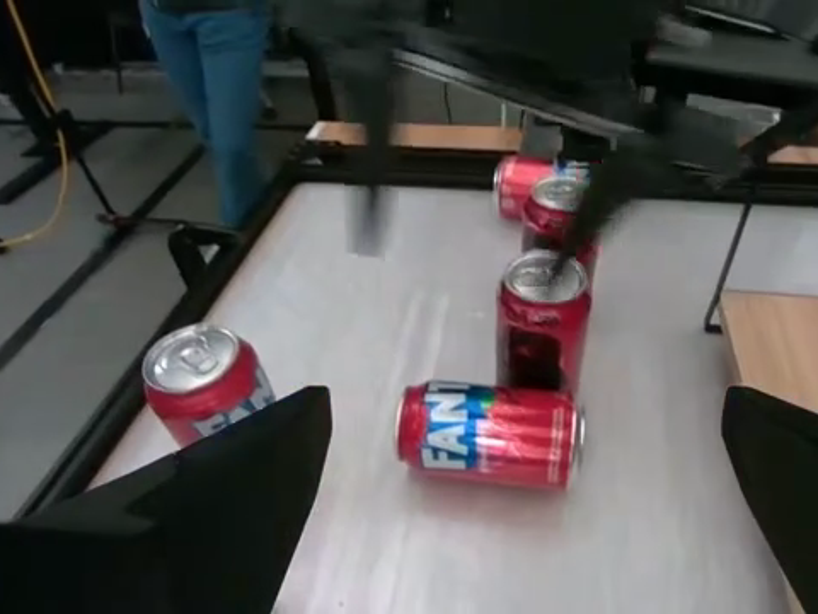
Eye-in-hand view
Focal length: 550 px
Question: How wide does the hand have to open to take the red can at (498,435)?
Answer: To grasp the red can at (498,435), the gripper must open about 0.061 m.

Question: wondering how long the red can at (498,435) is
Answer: Lengthwise, the red can at (498,435) comes in at around 0.120 m.

